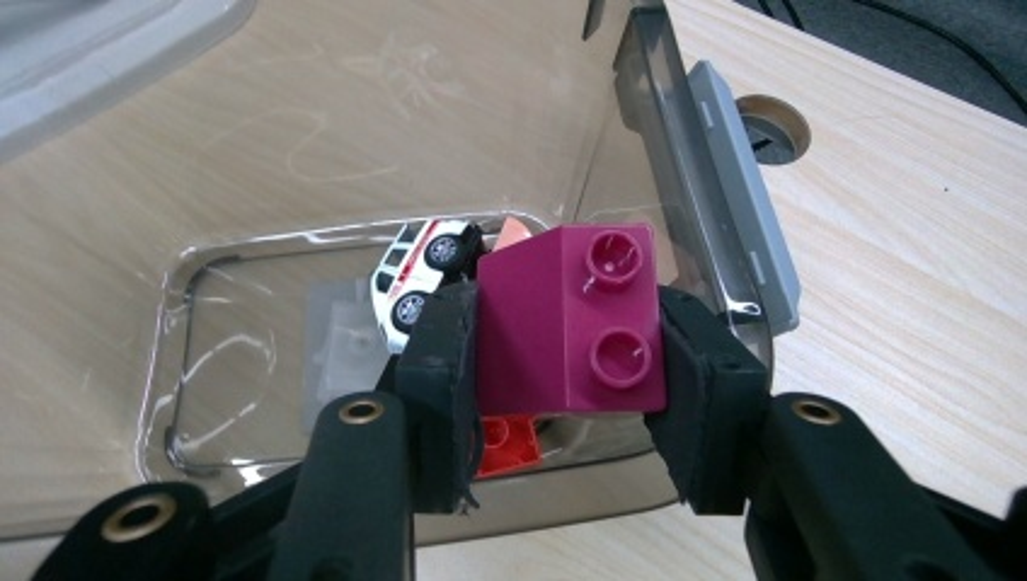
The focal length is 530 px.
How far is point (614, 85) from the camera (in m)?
0.168
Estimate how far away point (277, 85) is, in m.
0.307
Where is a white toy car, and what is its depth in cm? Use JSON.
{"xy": [437, 248], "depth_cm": 21.2}
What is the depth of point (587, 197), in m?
0.214
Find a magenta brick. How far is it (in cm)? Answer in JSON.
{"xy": [567, 308], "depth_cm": 8.5}
